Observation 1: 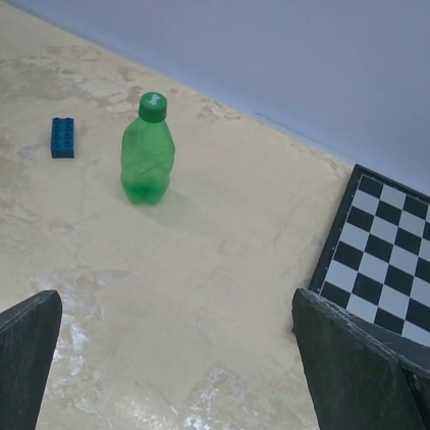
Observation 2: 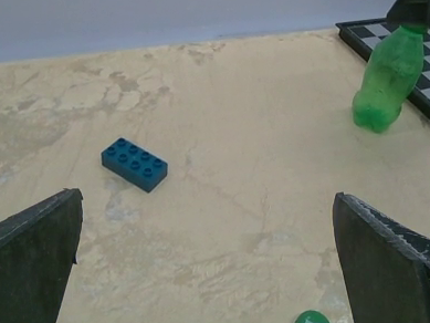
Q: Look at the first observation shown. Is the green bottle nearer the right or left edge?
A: left
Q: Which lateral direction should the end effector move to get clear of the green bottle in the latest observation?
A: left
